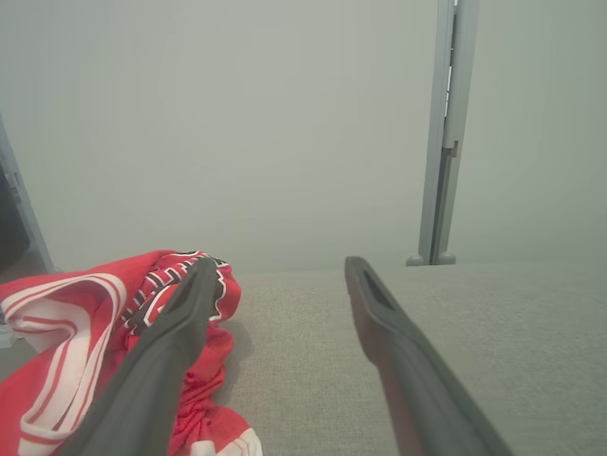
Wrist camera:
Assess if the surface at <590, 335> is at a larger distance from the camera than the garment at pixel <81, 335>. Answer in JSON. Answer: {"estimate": true}
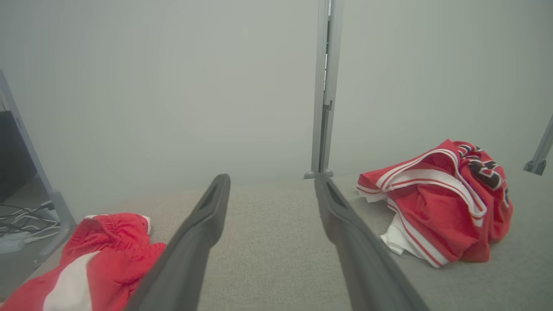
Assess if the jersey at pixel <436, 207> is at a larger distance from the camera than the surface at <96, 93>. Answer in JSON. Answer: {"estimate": false}
